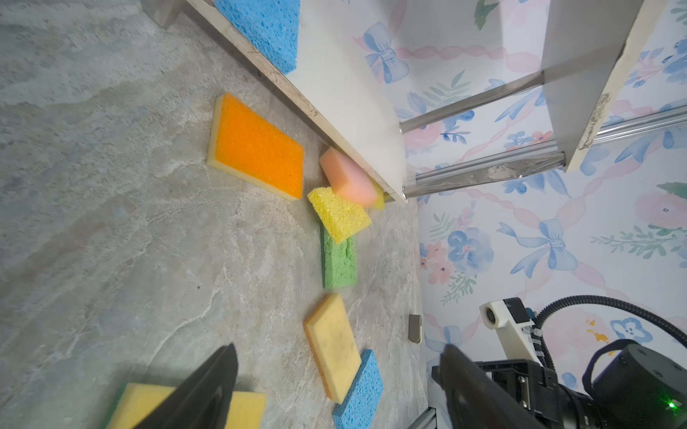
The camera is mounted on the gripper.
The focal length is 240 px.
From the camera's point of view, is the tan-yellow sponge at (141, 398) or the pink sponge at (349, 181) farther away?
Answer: pink sponge
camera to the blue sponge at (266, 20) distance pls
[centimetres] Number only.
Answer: 21.0
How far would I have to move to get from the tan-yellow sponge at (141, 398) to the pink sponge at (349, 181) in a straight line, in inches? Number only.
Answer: 11.6
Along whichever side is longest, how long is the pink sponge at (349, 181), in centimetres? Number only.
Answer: 11.5
